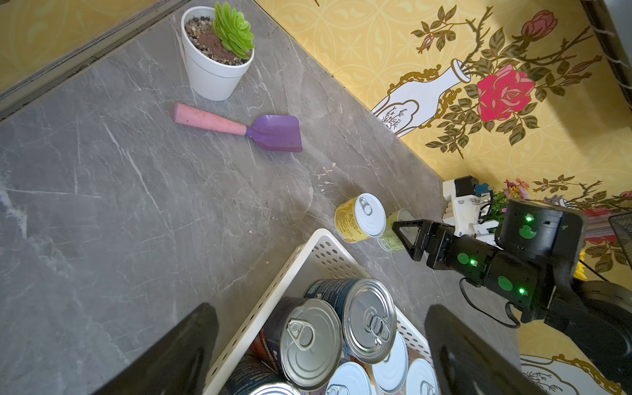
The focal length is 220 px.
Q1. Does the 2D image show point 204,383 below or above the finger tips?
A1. Below.

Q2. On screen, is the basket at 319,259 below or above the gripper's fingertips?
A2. Above.

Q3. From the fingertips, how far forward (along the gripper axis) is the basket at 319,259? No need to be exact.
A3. 21 cm.

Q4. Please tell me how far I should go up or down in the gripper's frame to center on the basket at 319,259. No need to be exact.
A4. Down 16 cm.

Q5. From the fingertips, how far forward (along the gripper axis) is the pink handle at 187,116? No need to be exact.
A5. 25 cm.

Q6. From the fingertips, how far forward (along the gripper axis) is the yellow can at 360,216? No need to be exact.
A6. 26 cm.

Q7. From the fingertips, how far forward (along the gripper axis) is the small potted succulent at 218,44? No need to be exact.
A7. 29 cm.

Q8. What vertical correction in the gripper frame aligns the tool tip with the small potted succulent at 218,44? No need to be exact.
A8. Up 12 cm.

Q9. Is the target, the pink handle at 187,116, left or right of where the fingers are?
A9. Left.

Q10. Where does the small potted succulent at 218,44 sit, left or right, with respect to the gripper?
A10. Left.

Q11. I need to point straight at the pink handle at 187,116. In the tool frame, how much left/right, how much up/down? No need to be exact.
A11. Left 18 cm, up 4 cm.

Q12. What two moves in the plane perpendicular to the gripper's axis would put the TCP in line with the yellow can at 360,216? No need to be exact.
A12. Right 7 cm, down 12 cm.

